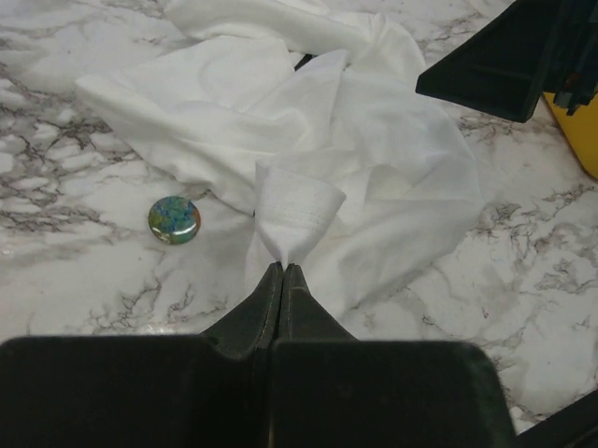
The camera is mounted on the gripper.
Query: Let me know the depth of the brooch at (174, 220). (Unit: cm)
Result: 31.6 centimetres
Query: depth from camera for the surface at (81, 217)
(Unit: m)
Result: 0.302 metres
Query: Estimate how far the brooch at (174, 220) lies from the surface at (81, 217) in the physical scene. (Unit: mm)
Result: 74 millimetres
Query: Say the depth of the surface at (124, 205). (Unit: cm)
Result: 31.5 centimetres
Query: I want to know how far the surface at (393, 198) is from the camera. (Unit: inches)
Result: 13.8 inches
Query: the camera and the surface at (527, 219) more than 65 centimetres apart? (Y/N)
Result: N
